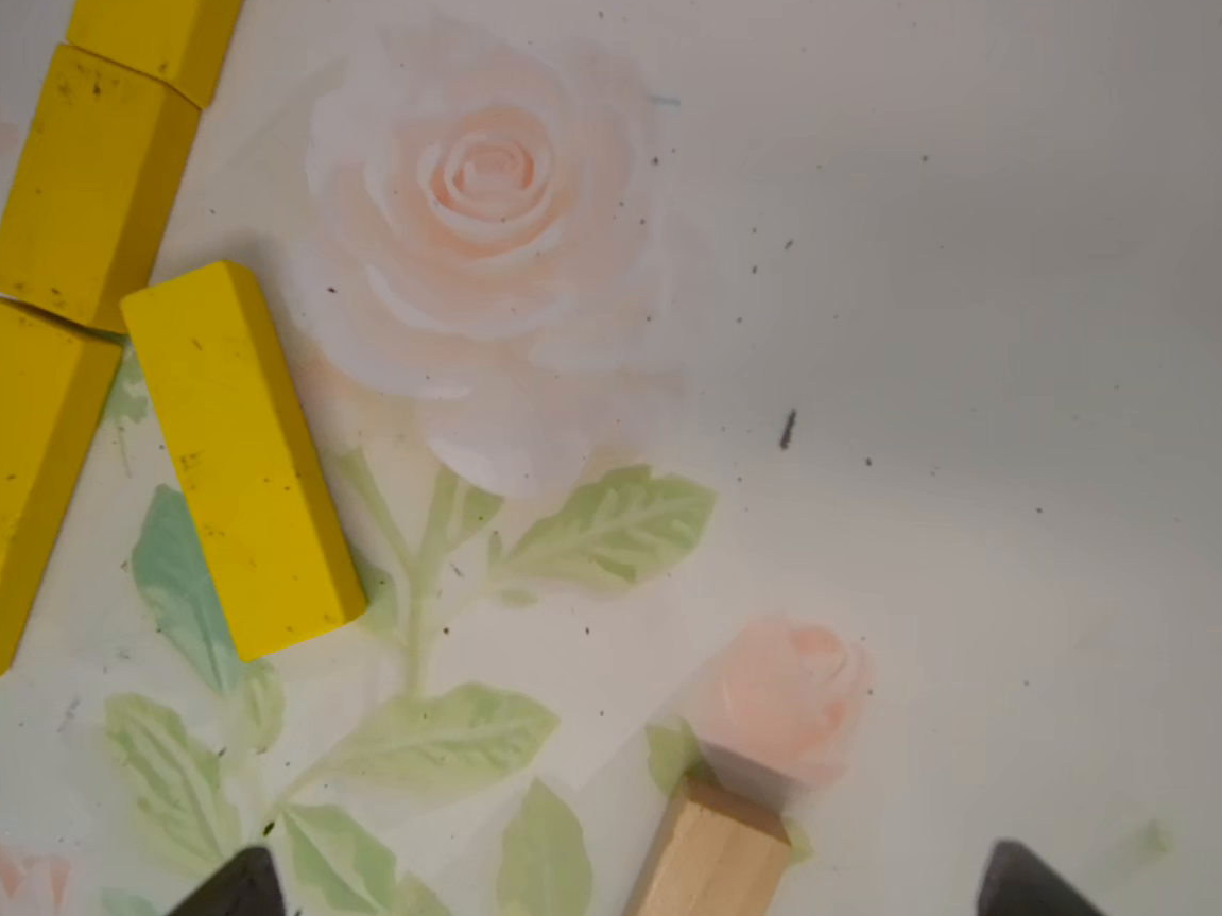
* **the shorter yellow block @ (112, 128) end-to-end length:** 6.0 centimeters
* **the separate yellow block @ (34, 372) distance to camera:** 17.9 centimeters
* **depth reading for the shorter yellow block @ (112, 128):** 17.9 centimeters
